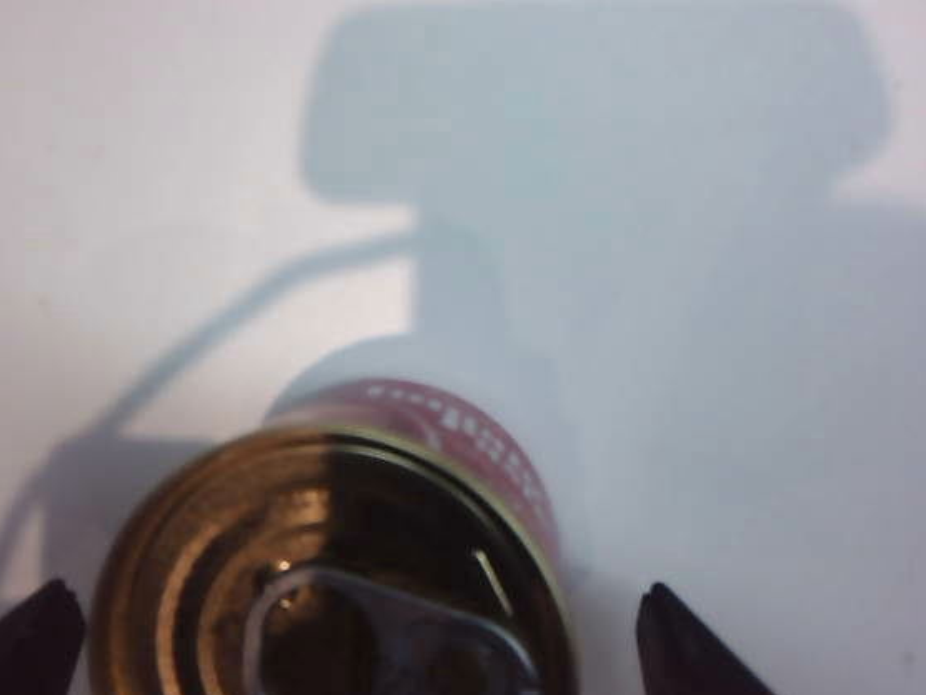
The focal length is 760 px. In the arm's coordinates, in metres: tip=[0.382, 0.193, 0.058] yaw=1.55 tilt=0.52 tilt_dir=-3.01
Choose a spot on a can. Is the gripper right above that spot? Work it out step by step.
Can: pixel (352, 560)
Going straight down, the gripper lands at: (363, 610)
Gap right in the image ≈ 0.002 m
Gap up in the image ≈ 0.011 m
Image right, in the arm's axes = (cos(yaw), sin(yaw)) = (cos(1.55), sin(1.55)) = (0.021, 1.000)
Image up, in the arm's axes = (-sin(yaw), cos(yaw)) = (-1.000, 0.021)
Move = gap right × image right + gap up × image up = 0.002 × (0.021, 1.000) + 0.011 × (-1.000, 0.021) = (-0.011, 0.002) m
Target = tip + move = (0.382, 0.193) + (-0.011, 0.002) = (0.371, 0.195) m
Distance to move = √((-0.011)² + 0.002²) = 0.011 m
Lined up (within 0.02 m)? 0.011 < 0.02, so yes
